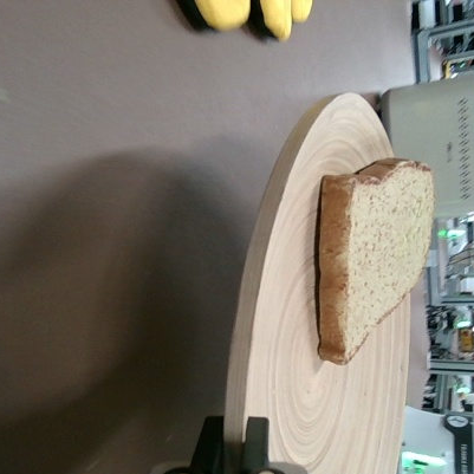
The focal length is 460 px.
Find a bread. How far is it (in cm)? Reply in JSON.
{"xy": [376, 209], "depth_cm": 23.7}
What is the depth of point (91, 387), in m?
0.202
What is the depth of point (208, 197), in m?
0.291
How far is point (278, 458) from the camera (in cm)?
20.4
